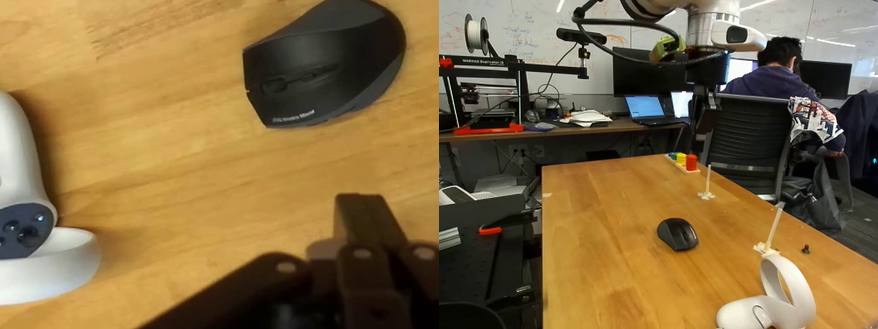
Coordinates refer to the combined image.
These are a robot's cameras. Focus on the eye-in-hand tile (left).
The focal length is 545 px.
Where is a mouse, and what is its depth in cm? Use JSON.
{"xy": [326, 59], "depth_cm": 31.9}
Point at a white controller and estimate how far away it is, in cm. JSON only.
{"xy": [12, 137], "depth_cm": 34.7}
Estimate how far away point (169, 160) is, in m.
0.377
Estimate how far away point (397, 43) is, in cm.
33.0
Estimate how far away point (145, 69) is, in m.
0.359
